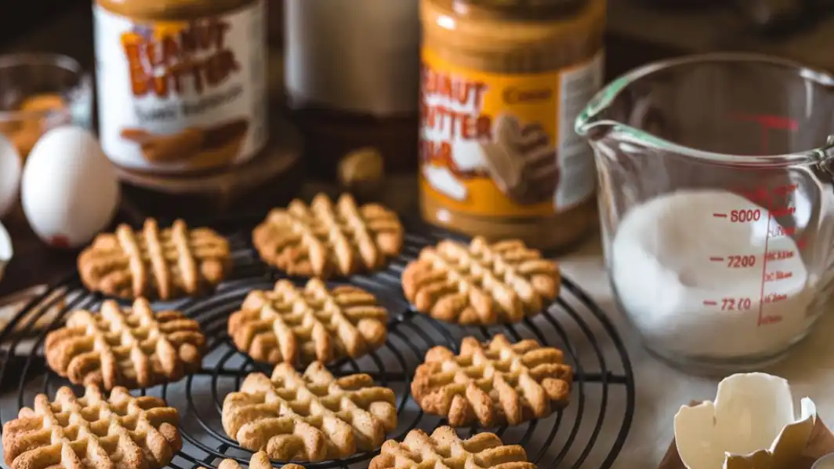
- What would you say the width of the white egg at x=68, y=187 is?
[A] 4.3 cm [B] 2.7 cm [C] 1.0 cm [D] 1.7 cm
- [A] 4.3 cm
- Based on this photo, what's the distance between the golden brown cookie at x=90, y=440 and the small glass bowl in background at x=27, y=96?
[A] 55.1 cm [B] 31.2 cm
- [B] 31.2 cm
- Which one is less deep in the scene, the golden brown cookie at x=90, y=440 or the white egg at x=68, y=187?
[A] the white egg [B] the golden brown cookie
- [B] the golden brown cookie
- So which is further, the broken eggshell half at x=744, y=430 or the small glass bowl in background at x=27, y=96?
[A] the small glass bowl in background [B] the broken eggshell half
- [A] the small glass bowl in background
